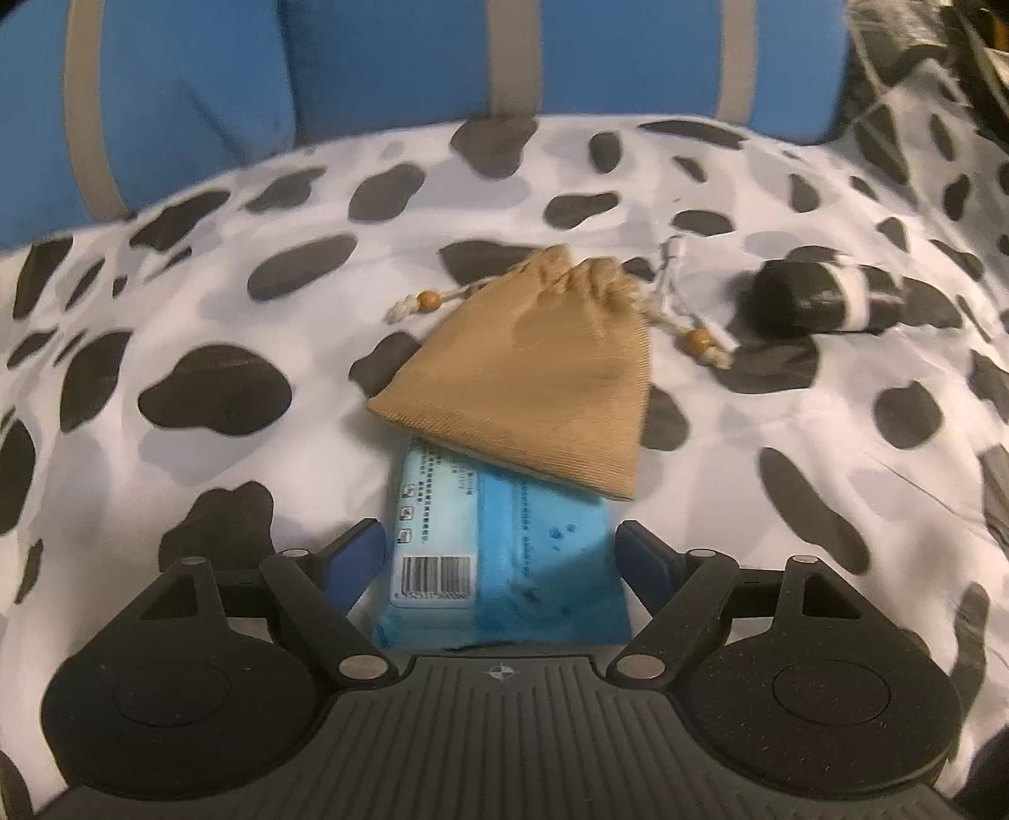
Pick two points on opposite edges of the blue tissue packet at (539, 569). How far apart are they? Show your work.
Real size ≈ 7.4 cm
Edges: (392, 543), (620, 584)
Size in pixels = sqrt((620 - 392)^2 + (584 - 543)^2) = 232 px
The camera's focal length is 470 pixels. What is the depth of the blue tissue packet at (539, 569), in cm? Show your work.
Depth = focal length * real size / size in pixels = 470 * 7.4 / 232 = 15.0 cm
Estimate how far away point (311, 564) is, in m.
0.099
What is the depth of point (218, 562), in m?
0.144
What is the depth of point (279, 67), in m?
0.281
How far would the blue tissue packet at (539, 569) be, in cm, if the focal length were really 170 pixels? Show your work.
Depth = focal length * real size / size in pixels = 170 * 7.4 / 232 = 5.4 cm
